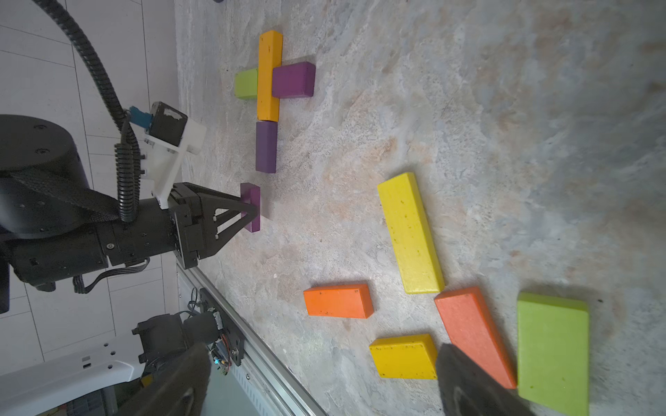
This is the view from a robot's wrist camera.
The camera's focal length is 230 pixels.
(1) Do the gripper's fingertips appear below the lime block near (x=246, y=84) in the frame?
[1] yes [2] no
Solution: [1] yes
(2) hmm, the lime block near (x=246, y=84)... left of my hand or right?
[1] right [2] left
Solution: [2] left
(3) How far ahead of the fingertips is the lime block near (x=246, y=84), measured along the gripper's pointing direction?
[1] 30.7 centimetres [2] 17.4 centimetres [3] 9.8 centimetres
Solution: [1] 30.7 centimetres
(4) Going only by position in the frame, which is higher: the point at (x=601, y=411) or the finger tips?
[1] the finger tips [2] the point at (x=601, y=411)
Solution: [1] the finger tips
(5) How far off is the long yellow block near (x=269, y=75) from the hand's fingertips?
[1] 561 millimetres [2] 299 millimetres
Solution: [2] 299 millimetres
